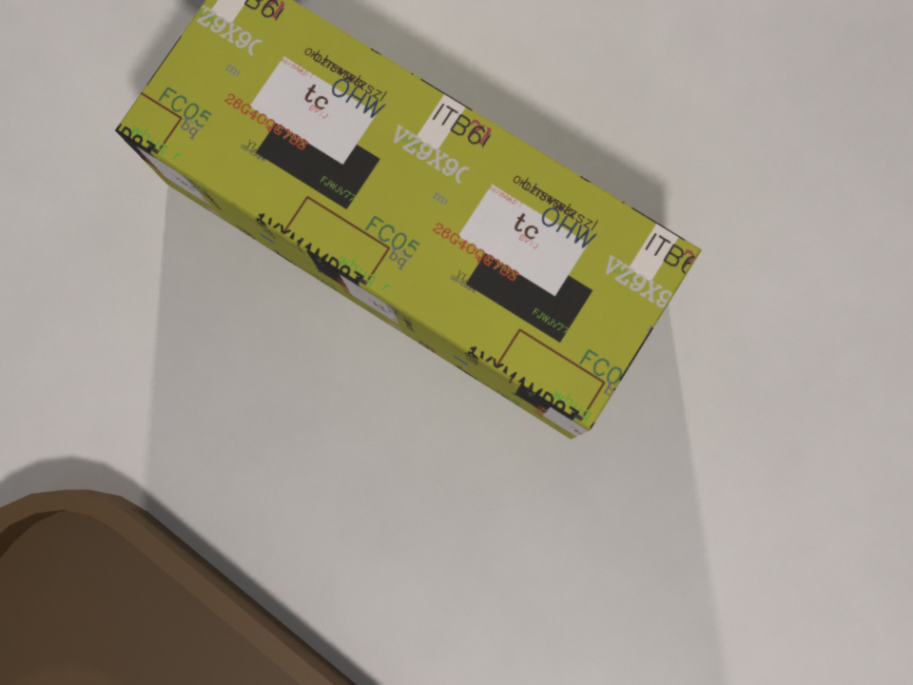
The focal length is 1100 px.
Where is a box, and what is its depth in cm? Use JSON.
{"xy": [409, 205], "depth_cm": 38.4}
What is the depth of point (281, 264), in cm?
45.4
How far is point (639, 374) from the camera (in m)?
0.45
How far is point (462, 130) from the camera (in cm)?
38.7
